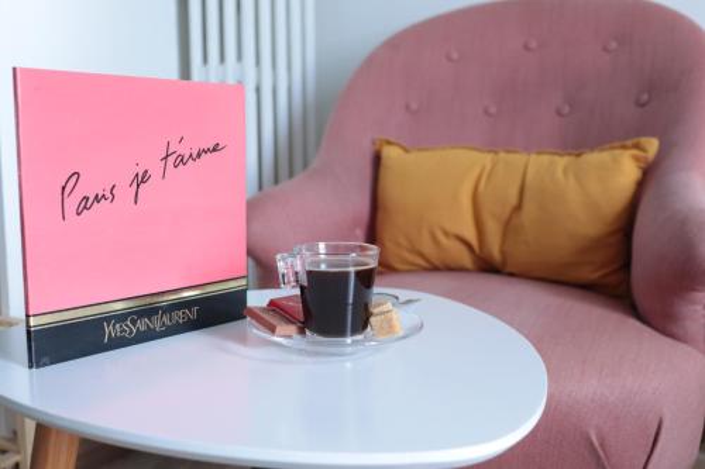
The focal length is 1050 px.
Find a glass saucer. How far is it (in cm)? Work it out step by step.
Location: (343, 342)
Opposite edges: (248, 330), (422, 328)
Apparent size = sqrt((422 - 248)^2 + (330 - 328)^2) = 174 px
Physical size ≈ 14.5 cm
Distance = focal length * physical size / apparent size = 1050 * 14.5 / 174 = 87.5 cm
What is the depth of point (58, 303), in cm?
83.3
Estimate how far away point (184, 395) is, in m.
0.791
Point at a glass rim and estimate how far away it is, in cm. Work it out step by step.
Location: (337, 248)
Opposite edges: (293, 248), (378, 248)
Apparent size = 378 - 293 = 85 px
Physical size ≈ 7.5 cm
Distance = focal length * physical size / apparent size = 1050 * 7.5 / 85 = 92.6 cm
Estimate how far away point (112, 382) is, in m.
0.811
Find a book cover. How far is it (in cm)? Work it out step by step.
Location: (127, 209)
Opposite edges: (119, 347), (136, 79)
Apparent size = sqrt((136 - 119)^2 + (347 - 79)^2) = 269 px
Physical size ≈ 22.1 cm
Distance = focal length * physical size / apparent size = 1050 * 22.1 / 269 = 86.3 cm
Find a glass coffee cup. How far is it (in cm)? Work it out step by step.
Location: (332, 285)
Opposite edges: (309, 242), (358, 334)
Apparent size = sqrt((358 - 309)^2 + (334 - 242)^2) = 104 px
Physical size ≈ 8.8 cm
Distance = focal length * physical size / apparent size = 1050 * 8.8 / 104 = 88.8 cm
